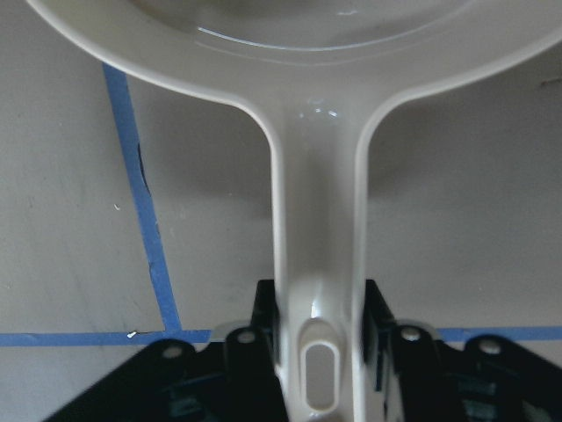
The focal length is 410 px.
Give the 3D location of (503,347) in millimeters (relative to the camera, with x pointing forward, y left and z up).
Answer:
(103, -54, -35)

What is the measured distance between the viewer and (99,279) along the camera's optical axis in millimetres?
234

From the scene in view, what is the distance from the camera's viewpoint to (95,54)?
139 millimetres

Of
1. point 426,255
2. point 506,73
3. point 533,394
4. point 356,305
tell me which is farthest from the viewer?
point 426,255

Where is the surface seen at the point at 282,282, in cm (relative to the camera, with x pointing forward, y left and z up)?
(14.9, 0.2, -2.7)

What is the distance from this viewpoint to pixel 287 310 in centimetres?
15.0

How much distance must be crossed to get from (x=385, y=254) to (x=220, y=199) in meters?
0.09

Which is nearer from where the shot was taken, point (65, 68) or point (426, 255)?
point (65, 68)

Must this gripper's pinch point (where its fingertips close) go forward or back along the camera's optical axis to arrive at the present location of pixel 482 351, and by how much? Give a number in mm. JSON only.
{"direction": "back", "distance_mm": 56}

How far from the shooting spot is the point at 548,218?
0.674 ft

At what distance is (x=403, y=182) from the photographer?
7.95 inches

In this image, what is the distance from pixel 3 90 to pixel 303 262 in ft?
0.54

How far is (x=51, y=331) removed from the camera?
25.1 cm

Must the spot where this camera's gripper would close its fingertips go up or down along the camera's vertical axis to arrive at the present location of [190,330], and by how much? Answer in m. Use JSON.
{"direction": "down", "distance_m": 0.033}

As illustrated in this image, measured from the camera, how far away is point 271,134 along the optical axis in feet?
0.47

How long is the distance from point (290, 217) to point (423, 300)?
0.11 metres

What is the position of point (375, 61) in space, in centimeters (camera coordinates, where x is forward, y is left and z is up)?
(17.3, -3.7, 6.2)

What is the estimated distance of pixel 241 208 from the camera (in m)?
0.21

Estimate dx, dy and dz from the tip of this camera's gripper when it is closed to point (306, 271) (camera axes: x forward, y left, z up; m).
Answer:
(0.004, 0.004, 0.014)

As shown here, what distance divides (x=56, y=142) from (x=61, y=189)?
0.03 m

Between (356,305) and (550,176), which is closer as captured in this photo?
(356,305)

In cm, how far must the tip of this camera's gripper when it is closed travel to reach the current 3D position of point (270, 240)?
6.7

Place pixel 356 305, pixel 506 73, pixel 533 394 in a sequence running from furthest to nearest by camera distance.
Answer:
pixel 506 73
pixel 356 305
pixel 533 394

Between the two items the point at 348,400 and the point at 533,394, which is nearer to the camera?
the point at 533,394

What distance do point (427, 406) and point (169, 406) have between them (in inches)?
2.37

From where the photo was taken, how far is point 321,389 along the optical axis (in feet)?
0.58

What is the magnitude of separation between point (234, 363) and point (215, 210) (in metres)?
0.12
